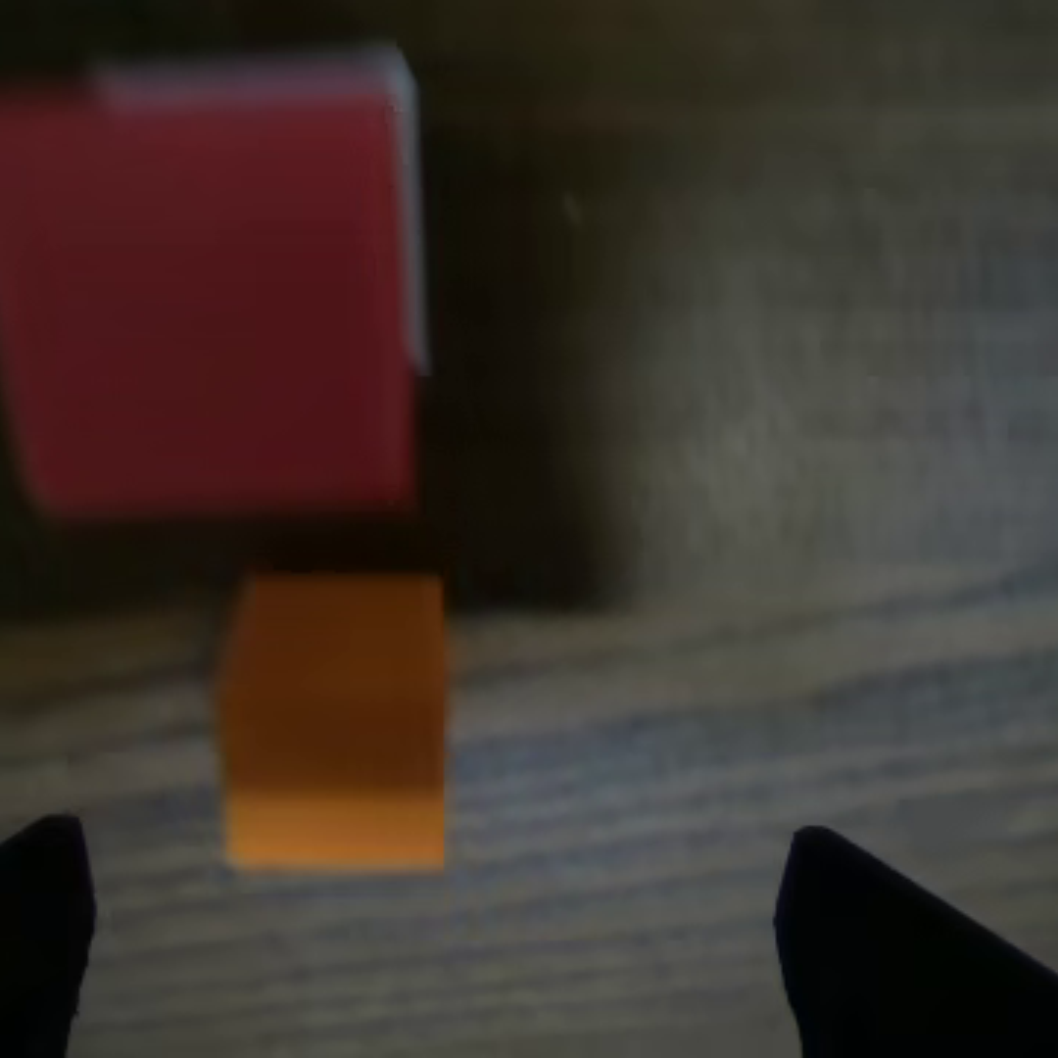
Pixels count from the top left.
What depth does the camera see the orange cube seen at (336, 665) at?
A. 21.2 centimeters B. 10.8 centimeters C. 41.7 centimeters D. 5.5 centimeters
B
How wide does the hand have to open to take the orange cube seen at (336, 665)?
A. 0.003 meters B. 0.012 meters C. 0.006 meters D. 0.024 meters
D
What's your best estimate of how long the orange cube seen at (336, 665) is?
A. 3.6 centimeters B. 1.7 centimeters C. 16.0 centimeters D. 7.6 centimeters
A
